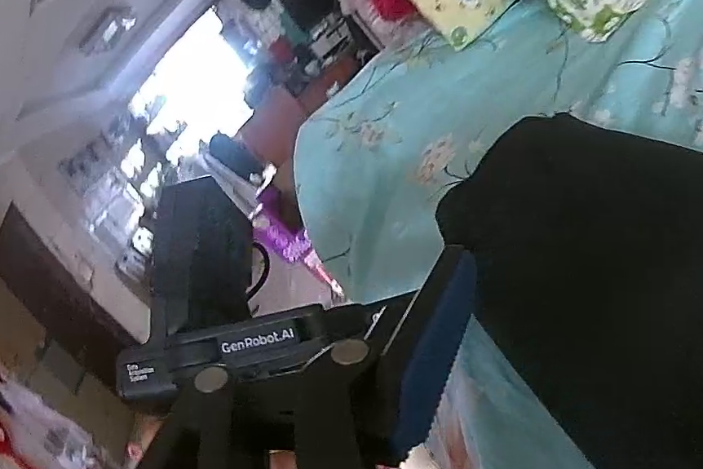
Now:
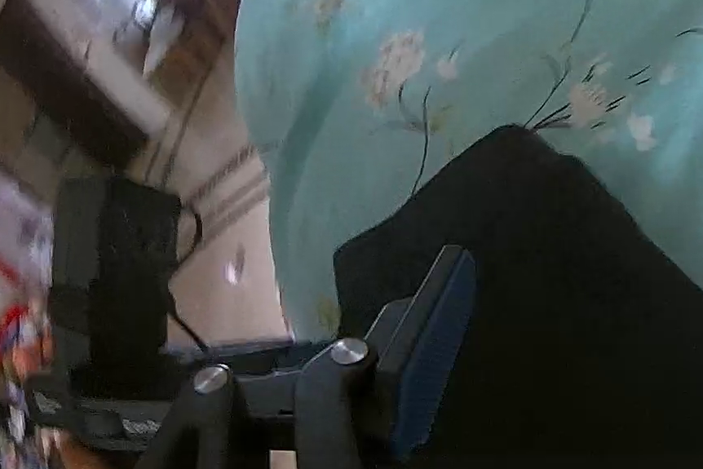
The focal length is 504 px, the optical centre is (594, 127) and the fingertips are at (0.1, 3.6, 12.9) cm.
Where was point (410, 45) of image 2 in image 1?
[444, 145]
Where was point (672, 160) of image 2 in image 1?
[626, 123]
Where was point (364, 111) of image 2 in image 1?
[421, 190]
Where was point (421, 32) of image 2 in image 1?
[450, 135]
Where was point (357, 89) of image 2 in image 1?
[411, 181]
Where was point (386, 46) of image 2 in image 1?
[426, 151]
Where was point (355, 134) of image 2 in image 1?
[417, 207]
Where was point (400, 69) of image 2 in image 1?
[440, 160]
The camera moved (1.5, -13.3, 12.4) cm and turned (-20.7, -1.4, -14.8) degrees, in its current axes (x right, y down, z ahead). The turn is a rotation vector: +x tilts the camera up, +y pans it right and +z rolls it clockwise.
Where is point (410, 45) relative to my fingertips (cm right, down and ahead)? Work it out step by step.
Match in image 1: (444, 145)
Lens distortion: small
Without the rotation = (444, 145) rotated by (20.7, 1.4, 14.8) degrees = (472, -82)
Shift in y = -82 - 45 = -127 px
Pixels from centre = -82 - 127 = -209 px
Depth = (focal length * move down - pixels from centre * move ahead) / shift = (504 * (-13.3) - (-209) * 12.4) / (-127) = (-6703.2 - (-2591.6)) / (-127) = -4111.6 / (-127) = 32.4 cm
Right of the camera: about -12.5 cm
Down from the camera: about -5.6 cm
Offset = (right, down, depth) - fingertips = (-12.5, -5.6, 32.4) - (0.1, 3.6, 12.9) = (-12.6, -9.2, 19.5) cm
Between the fingers? no
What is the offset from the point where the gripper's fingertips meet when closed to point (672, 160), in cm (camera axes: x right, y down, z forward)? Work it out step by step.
Match in image 1: (626, 123)
Lens distortion: small
Without the rotation = (626, 123) rotated by (20.7, 1.4, 14.8) degrees = (666, -55)
Shift in y = -55 - 160 = -215 px
Pixels from centre = -55 - 127 = -182 px
Depth = (focal length * move down - pixels from centre * move ahead) / shift = (504 * (-13.3) - (-182) * 12.4) / (-215) = (-6703.2 - (-2256.8)) / (-215) = -4446.4 / (-215) = 20.7 cm
Right of the camera = (x - centre x) * depth / focal length = (672 - 594) * 20.7 / 504 = 3.2 cm
Down from the camera = (y - centre y) * depth / focal length = (160 - 127) * 20.7 / 504 = 1.4 cm
Offset = (right, down, depth) - fingertips = (3.2, 1.4, 20.7) - (0.1, 3.6, 12.9) = (3.1, -2.2, 7.8) cm
Between the fingers? no
